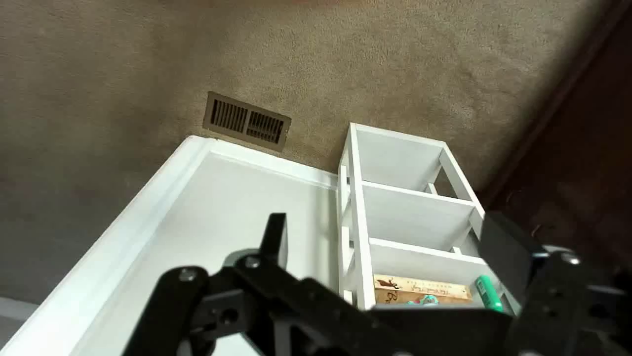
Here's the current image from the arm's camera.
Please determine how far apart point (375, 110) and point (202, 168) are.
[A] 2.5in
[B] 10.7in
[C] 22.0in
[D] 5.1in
C
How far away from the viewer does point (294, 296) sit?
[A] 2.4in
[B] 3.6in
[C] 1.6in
B
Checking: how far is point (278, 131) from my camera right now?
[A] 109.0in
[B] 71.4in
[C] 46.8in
C
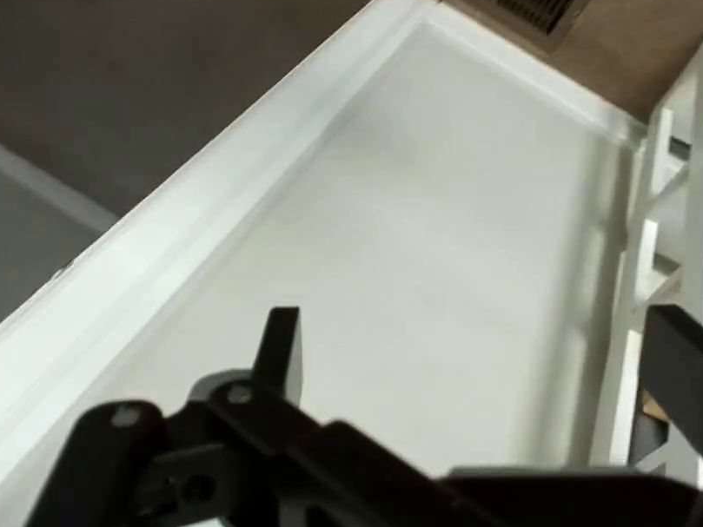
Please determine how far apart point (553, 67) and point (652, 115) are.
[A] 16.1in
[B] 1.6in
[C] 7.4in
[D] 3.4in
C
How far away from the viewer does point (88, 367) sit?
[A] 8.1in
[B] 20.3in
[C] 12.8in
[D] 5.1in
B
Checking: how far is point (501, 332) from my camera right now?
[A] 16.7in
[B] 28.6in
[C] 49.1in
B
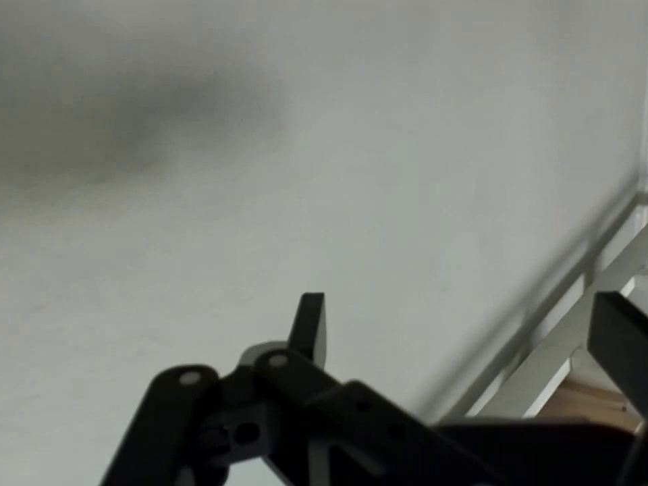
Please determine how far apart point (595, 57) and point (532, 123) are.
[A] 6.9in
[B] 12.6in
A
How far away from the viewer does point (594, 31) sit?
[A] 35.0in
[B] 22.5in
B
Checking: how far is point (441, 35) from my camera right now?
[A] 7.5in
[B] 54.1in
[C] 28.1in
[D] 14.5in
D
